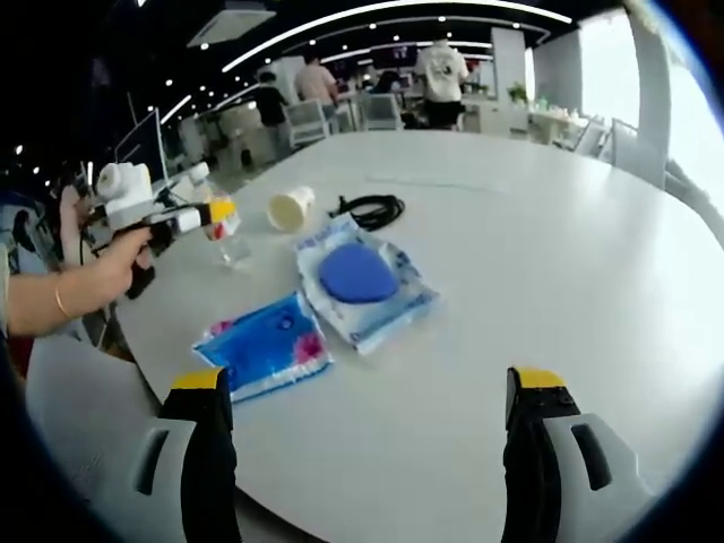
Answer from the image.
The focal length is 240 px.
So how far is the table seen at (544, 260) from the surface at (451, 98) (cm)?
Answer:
250.4
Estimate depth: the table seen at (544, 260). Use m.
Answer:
0.260
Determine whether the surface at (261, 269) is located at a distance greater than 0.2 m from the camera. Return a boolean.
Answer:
True
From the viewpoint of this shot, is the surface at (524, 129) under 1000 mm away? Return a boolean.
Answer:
False
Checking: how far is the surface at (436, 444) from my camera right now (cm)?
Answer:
14.2
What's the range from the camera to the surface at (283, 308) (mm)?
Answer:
213
